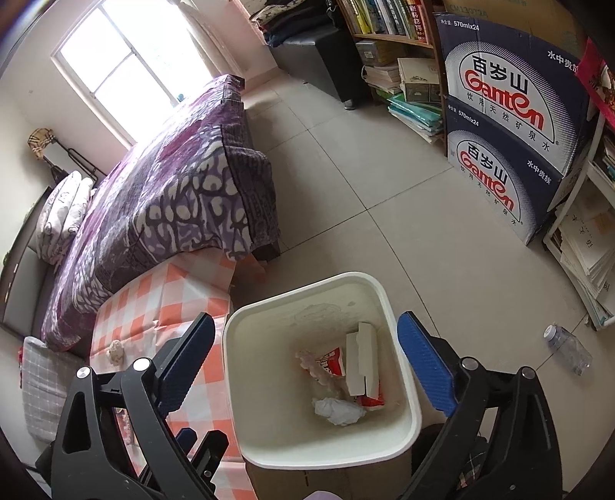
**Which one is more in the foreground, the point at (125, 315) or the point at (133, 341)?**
The point at (133, 341)

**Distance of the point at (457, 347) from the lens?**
~39.2 centimetres

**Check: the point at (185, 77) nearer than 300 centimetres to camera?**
Yes

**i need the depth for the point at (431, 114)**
~54.3 centimetres

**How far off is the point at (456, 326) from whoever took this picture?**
~41.4 centimetres

